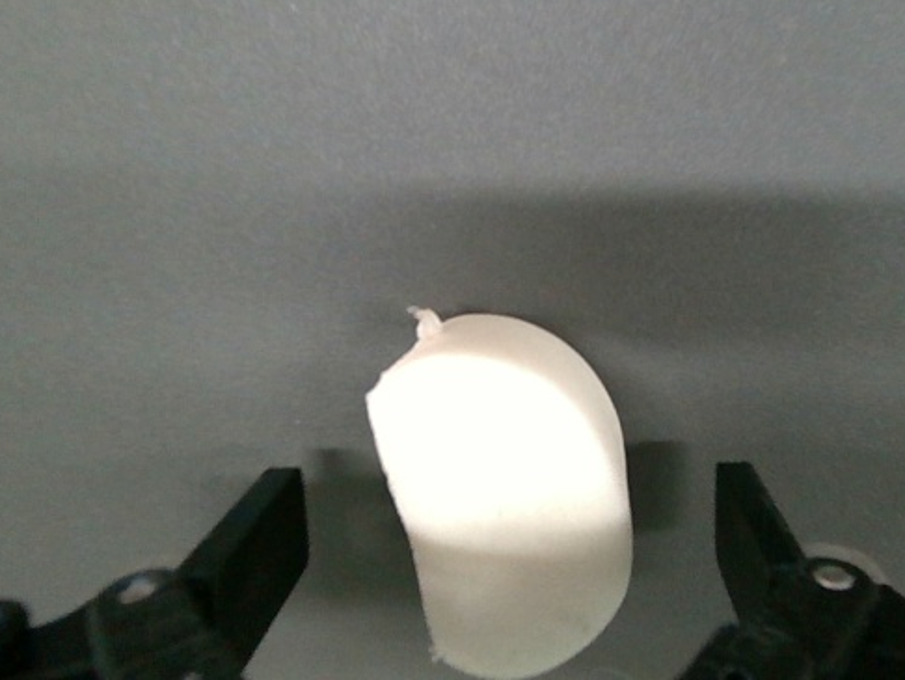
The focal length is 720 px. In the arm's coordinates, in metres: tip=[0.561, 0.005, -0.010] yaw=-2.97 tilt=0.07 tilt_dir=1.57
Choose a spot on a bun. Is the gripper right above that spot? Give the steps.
Bun: at (507, 485)
Spot straight below the gripper: (513, 513)
Gap right in the image ≈ 0.002 m
Gap up in the image ≈ 0.025 m
Image right, in the arm's axes = (cos(yaw), sin(yaw)) = (cos(-2.97), sin(-2.97)) = (-0.985, -0.171)
Image up, in the arm's axes = (-sin(yaw), cos(yaw)) = (0.171, -0.985)
Move = gap right * image right + gap up * image up = 0.002 * (-0.985, -0.171) + 0.025 * (0.171, -0.985) = (0.002, -0.025) m
Goal = tip + move = (0.561, 0.005) + (0.002, -0.025) = (0.563, -0.020) m
Length of the move = sqrt(0.002^2 + (-0.025)^2) = 0.025 m
Lined up (within 0.02 m)? 0.025 >= 0.02, so no
